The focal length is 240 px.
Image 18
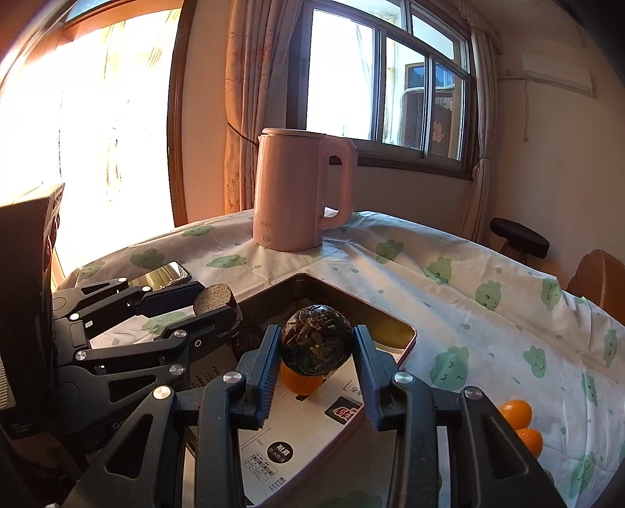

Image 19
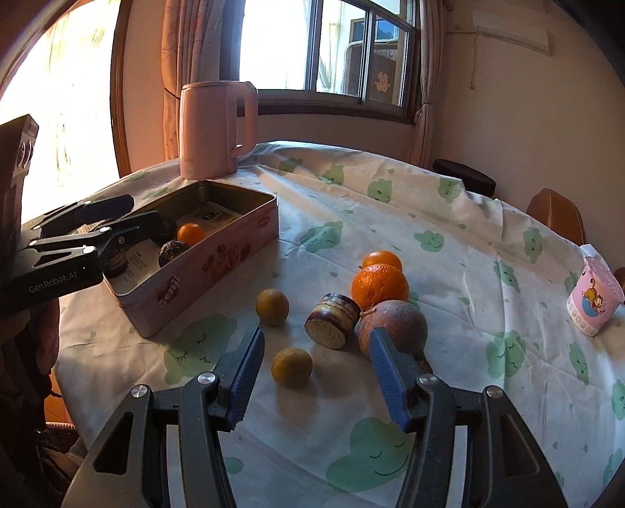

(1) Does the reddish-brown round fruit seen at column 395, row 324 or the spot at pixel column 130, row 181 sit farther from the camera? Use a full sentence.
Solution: The farther one is the spot at pixel column 130, row 181.
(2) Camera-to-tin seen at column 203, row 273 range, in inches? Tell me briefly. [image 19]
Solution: I'd say 7.7 inches.
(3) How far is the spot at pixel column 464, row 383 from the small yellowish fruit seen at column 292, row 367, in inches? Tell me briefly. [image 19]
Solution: 5.2 inches
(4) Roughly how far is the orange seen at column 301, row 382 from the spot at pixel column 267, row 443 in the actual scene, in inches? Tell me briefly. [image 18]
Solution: Estimated: 2.3 inches.
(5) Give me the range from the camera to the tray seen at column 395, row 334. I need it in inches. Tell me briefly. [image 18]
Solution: Roughly 8.6 inches from the viewpoint.
